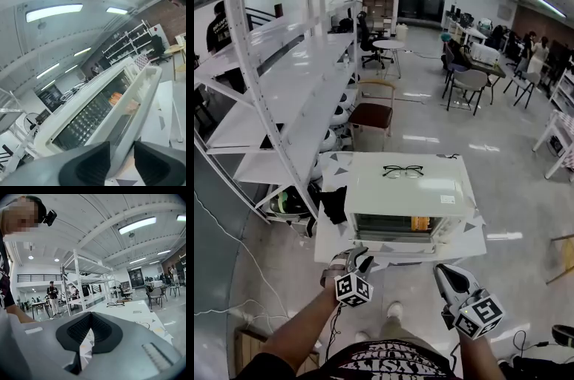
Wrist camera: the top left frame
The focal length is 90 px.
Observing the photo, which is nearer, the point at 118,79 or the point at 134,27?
the point at 118,79

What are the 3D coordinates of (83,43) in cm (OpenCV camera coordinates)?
(-63.4, -261.2, 448.7)

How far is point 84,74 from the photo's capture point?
5463mm

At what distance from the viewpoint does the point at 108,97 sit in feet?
1.12

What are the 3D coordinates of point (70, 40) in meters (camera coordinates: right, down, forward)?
(-1.022, -2.137, 3.422)

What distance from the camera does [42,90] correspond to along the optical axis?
16.650 feet

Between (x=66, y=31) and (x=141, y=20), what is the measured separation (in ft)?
10.97

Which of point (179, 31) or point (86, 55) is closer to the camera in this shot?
point (179, 31)

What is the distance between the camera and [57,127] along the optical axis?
0.18 meters

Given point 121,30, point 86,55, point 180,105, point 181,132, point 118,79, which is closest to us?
point 118,79

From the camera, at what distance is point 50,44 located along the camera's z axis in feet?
9.61

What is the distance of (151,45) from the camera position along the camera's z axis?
3038 mm

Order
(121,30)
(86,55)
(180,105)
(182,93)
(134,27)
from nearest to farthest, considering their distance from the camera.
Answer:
(180,105) < (182,93) < (134,27) < (121,30) < (86,55)

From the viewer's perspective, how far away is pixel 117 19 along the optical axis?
3.35 metres

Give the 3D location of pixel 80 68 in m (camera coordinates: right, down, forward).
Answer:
(-0.782, -1.493, 5.475)

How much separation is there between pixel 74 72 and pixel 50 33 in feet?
9.68

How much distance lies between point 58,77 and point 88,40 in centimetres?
269.1

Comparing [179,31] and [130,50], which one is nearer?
[179,31]

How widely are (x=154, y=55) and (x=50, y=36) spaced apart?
4.13m

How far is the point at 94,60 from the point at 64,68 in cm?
182.9

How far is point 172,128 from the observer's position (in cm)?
73.1

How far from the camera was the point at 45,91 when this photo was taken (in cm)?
510.7

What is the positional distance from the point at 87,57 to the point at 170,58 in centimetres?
448.8
